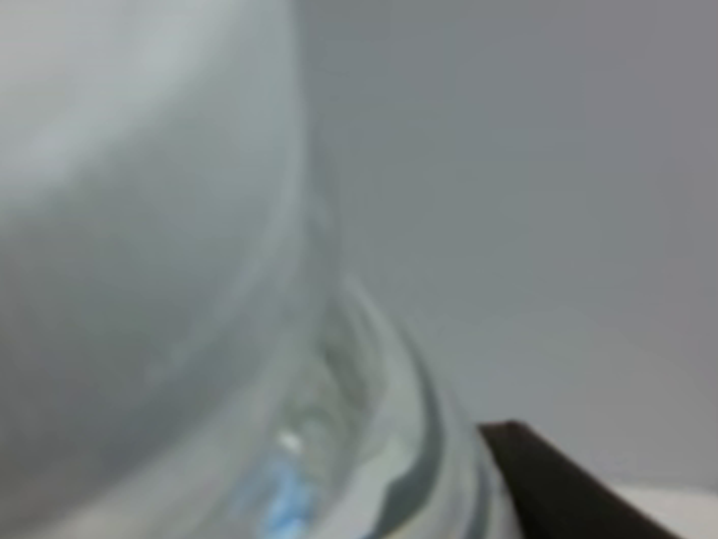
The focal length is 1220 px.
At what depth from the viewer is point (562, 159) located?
15.45 inches

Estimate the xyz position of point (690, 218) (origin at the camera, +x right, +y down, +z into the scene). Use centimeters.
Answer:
(10.9, -1.7, 40.7)

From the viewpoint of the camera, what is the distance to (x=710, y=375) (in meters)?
0.47

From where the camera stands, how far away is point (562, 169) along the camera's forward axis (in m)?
0.40

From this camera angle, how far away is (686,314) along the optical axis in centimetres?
44.5

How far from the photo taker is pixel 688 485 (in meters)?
0.53

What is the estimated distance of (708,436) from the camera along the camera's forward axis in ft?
1.64

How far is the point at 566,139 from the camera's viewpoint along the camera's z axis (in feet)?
1.26

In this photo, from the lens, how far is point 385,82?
37.4 centimetres

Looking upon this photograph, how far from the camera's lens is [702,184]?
39.4cm
